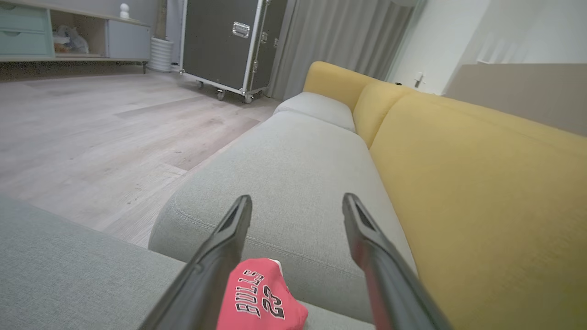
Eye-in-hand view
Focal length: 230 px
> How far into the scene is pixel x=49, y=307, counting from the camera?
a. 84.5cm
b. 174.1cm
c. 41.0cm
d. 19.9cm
d. 19.9cm
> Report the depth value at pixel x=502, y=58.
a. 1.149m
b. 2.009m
a. 1.149m
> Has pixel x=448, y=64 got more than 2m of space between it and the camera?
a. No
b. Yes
a. No
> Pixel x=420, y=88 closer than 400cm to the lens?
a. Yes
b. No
a. Yes
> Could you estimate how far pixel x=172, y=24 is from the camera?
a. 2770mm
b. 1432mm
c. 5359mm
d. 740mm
a. 2770mm
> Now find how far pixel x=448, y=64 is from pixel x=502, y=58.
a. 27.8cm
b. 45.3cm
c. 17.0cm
a. 27.8cm
